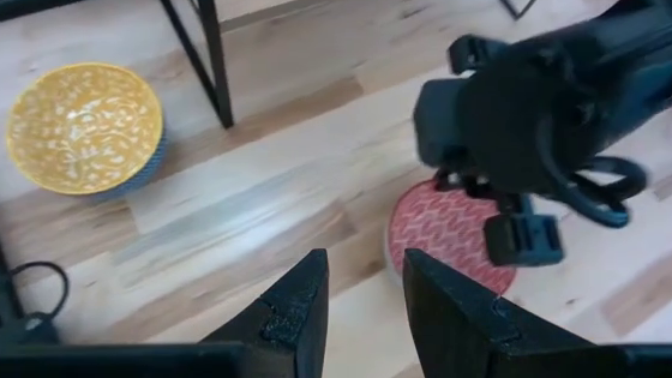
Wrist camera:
> Which is closer: the surface at <469, 54>, the yellow bowl at <85, 126>?
the surface at <469, 54>
> Tell me the distance from the camera to the surface at <594, 89>. (Unit: metres) A rough figure will do.
0.16 metres
> Please report how much more distance separates the camera from the surface at <553, 13> than from the surface at <208, 222>. (Unit: metres) A rough figure will do.
0.14 metres
> closest to cam between the surface at <249, 363> and the surface at <193, 72>?
the surface at <249, 363>
> The surface at <331, 202> — depth? (Unit: metres) A rough figure will do.
0.40 metres
